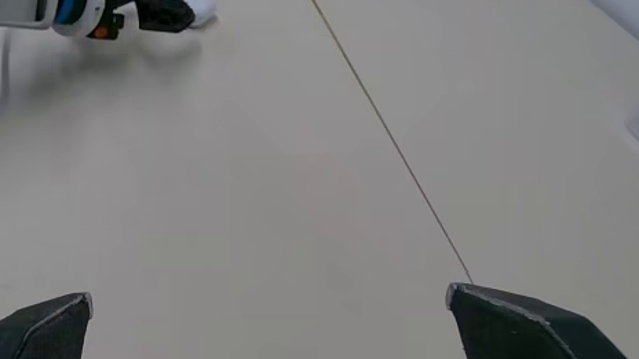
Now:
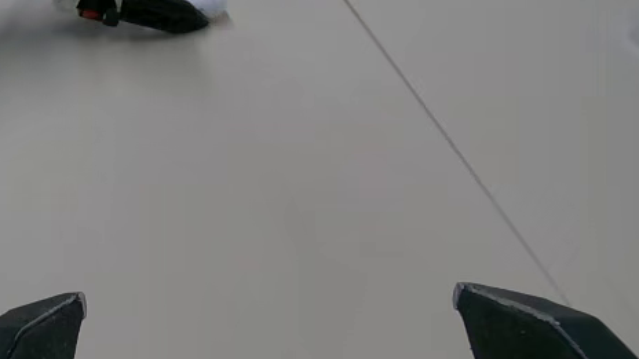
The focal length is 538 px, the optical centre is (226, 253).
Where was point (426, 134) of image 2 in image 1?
[414, 207]
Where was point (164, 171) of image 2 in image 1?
[153, 222]
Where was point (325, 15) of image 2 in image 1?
[330, 80]
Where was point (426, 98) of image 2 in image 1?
[418, 171]
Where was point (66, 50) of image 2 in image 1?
[75, 93]
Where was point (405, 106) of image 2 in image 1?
[397, 178]
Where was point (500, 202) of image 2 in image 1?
[480, 283]
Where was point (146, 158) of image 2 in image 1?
[137, 208]
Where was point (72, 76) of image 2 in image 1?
[77, 119]
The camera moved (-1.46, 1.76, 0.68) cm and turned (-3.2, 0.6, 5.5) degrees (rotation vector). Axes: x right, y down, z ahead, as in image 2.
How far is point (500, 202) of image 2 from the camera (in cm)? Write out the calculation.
Match in image 1: (480, 283)
Lens distortion: small
Corrected for the turn = (480, 283) rotated by (3.2, -0.6, -5.5) degrees = (473, 229)
Parallax in x = 473 - 500 = -27 px
Pixels from centre = 473 - 226 = 247 px
Depth = (focal length * move right - pixels from centre * move ahead) / parallax = (538 * (-1.46) - 247 * 0.68) / (-27) = (-785.48 - 167.96) / (-27) = -953.44 / (-27) = 35.3 cm
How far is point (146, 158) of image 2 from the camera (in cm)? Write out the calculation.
Match in image 1: (137, 208)
Lens distortion: small
Corrected for the turn = (137, 208) rotated by (3.2, -0.6, -5.5) degrees = (125, 187)
Parallax in y = 187 - 158 = 29 px
Pixels from centre = 187 - 253 = -66 px
Depth = (focal length * move down - pixels from centre * move ahead) / parallax = (538 * 1.76 - (-66) * 0.68) / 29 = (946.88 - (-44.88)) / 29 = 991.76 / 29 = 34.2 cm
